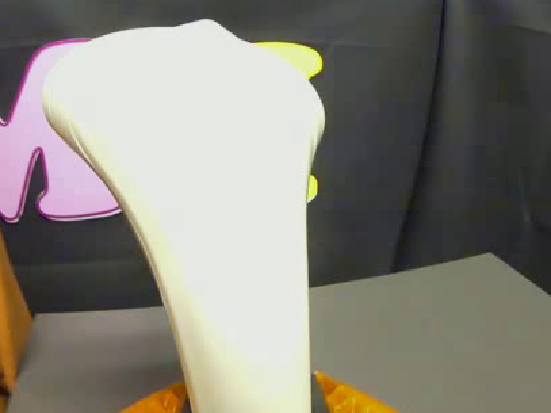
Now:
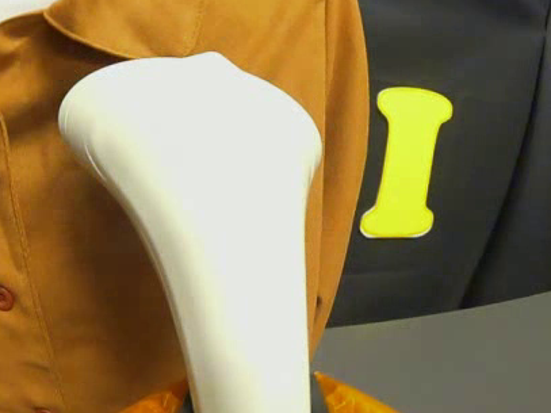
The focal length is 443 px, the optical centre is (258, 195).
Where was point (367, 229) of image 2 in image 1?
hidden
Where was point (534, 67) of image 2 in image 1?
[434, 6]
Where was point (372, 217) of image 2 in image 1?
hidden
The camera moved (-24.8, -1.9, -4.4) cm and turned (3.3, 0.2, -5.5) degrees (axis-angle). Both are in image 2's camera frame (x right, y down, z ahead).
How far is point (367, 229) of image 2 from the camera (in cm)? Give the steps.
In image 1: hidden, so can't triangulate
Depth by eye: about 82.5 cm
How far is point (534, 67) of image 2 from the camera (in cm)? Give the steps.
In image 1: (434, 6)
Lens distortion: too large to triangulate
Depth by eye: about 84.8 cm
